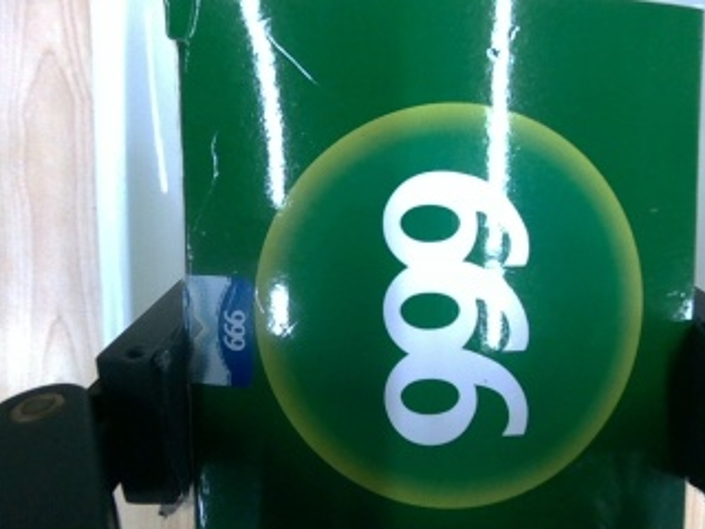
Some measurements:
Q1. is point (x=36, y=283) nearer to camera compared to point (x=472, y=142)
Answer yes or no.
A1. no

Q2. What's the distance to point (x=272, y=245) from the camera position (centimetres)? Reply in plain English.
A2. Its depth is about 7.1 cm.

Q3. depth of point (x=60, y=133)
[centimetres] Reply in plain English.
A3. The camera is 24.0 cm from point (x=60, y=133).

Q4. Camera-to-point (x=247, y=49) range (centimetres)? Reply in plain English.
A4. Close to 6.8 cm.

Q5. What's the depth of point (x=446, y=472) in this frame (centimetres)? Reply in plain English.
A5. Roughly 7.3 cm.

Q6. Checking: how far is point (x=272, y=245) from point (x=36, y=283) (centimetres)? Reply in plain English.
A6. About 22.4 cm, straight-line.

